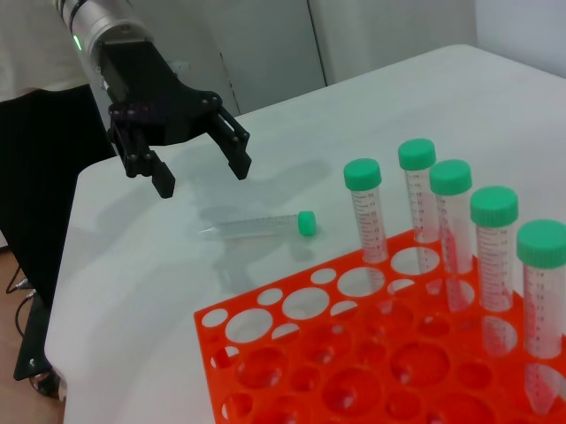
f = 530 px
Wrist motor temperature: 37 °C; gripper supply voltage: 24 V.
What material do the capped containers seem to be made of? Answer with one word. Plastic
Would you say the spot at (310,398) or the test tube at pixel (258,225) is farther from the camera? test tube at pixel (258,225)
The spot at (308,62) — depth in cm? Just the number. 191.7
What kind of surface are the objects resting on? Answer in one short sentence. They are on a smooth white tabletop.
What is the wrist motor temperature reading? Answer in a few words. 37 °C
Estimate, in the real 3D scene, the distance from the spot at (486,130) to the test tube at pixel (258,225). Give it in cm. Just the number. 28.0
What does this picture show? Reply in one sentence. A dark robot gripper hovers near a clear tube with a green cap lying on its side, beside a red rack holding several similar tubes upright.
